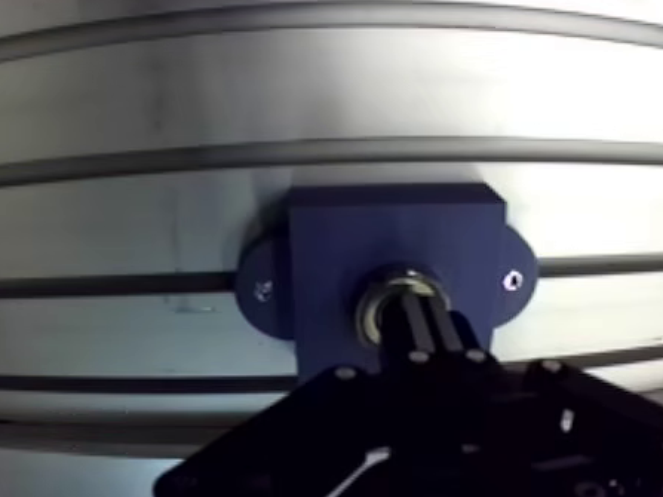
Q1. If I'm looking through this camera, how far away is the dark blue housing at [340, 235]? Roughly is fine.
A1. 0.19 meters

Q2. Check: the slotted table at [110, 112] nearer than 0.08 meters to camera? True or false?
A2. false

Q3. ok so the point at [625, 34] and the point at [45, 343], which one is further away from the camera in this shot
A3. the point at [45, 343]

